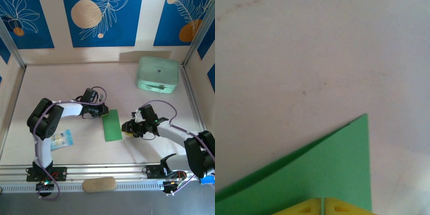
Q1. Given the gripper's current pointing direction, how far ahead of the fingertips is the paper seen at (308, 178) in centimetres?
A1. around 1 cm

